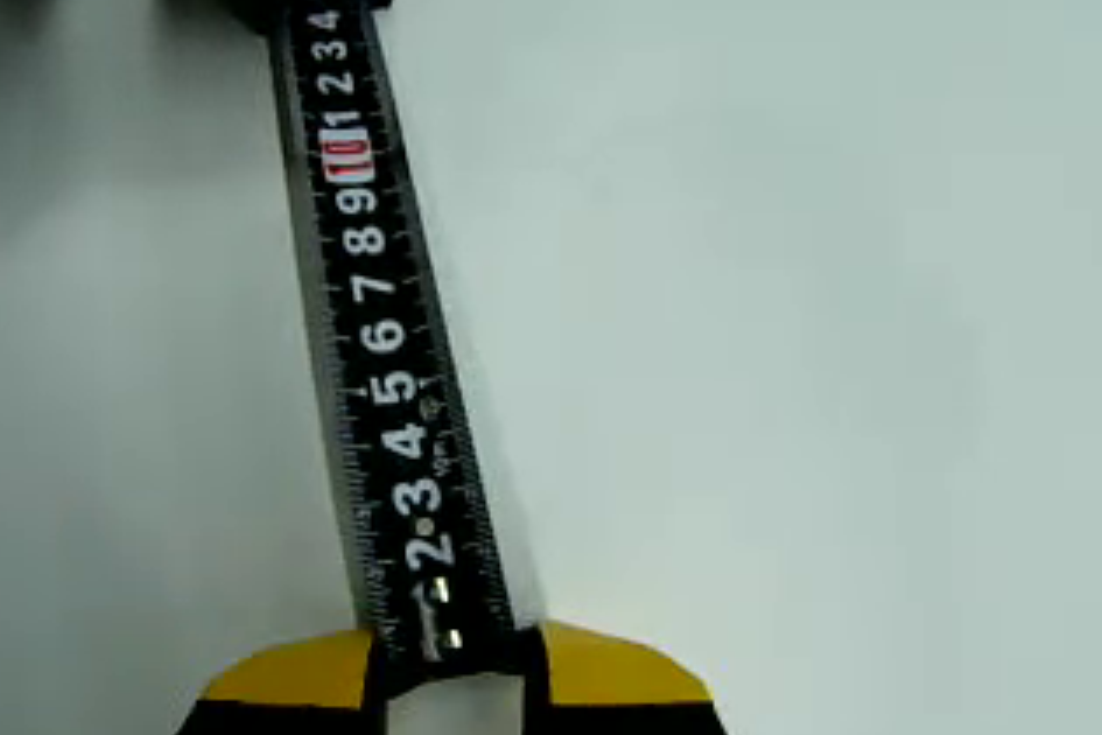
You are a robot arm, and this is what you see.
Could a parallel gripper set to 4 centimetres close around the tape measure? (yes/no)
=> Yes.
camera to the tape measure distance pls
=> Around 11.9 centimetres.
